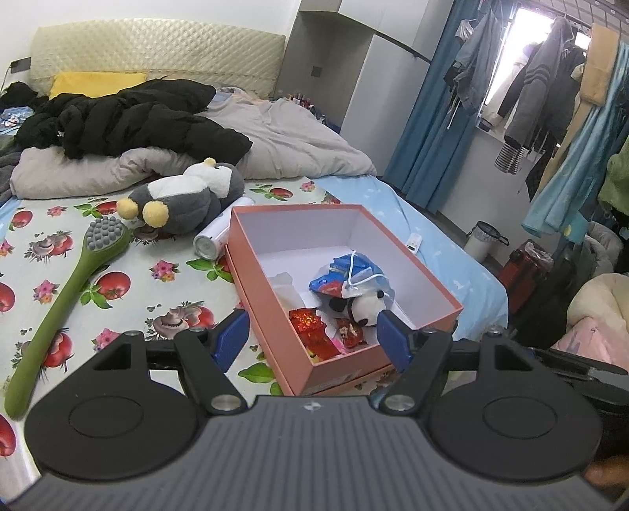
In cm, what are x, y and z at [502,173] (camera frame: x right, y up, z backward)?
(151.2, 58.8, -195.3)

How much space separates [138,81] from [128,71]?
18.5 cm

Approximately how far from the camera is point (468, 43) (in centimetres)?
112.0

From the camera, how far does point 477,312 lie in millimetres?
681

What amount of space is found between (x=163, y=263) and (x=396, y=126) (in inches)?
93.85

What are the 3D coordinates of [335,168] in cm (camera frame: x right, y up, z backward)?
(8.0, 29.2, -106.4)

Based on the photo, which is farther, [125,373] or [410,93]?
[410,93]

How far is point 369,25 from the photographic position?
1.556m

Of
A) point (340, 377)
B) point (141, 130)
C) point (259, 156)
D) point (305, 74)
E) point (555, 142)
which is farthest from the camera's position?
point (305, 74)

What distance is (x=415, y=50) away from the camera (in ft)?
6.121

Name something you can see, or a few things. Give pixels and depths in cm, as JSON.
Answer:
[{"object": "open pink box", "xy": [271, 310], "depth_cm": 38.9}, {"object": "white can", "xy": [213, 236], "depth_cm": 54.6}, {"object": "green long-handled brush", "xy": [62, 299], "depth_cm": 34.5}, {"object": "black jacket", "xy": [137, 118], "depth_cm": 65.2}, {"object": "small panda plush", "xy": [363, 308], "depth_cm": 45.6}]

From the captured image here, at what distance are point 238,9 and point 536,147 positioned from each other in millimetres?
2043

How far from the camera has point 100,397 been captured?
0.163 ft

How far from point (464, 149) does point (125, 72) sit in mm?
2603

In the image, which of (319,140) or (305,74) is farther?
(305,74)

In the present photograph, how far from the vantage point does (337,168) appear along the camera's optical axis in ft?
3.516

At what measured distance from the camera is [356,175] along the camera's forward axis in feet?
3.830

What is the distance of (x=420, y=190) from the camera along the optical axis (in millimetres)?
2440
